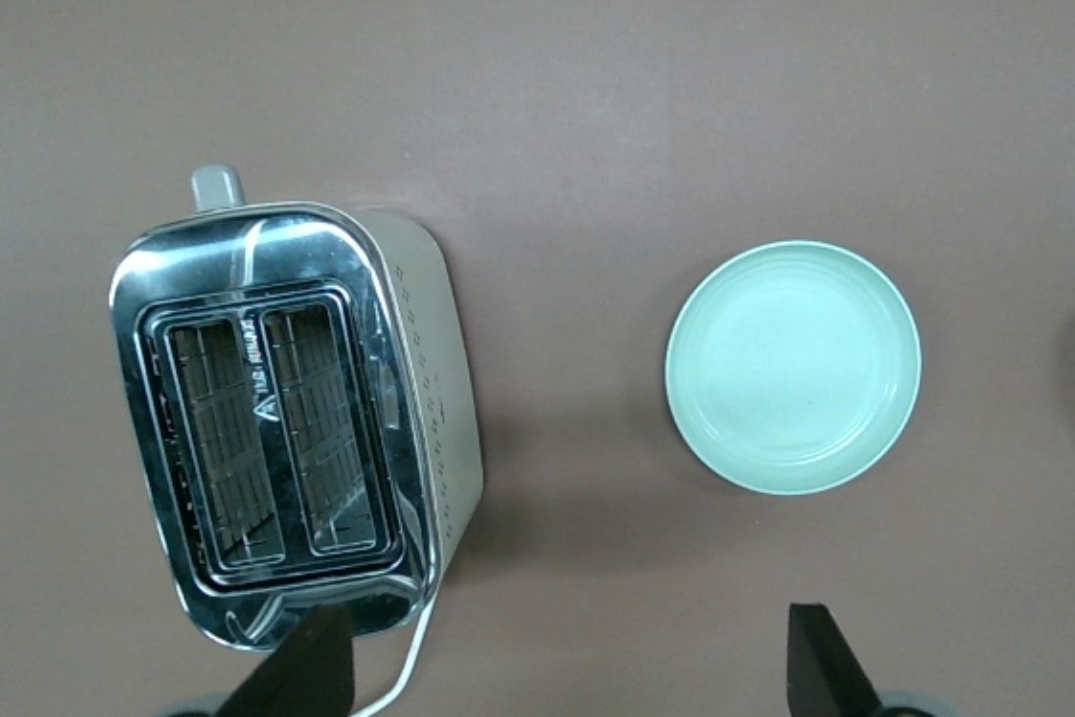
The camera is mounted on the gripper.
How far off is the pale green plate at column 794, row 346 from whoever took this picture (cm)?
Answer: 58.7
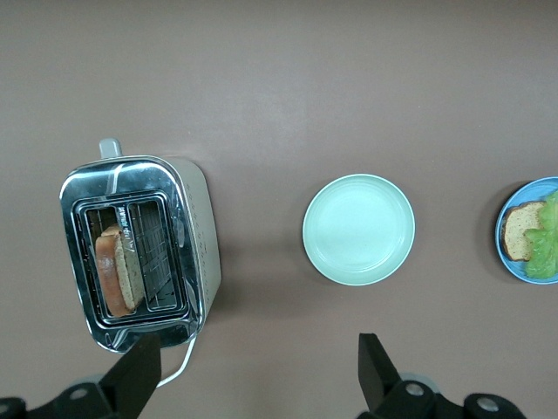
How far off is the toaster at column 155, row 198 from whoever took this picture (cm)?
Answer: 40.8
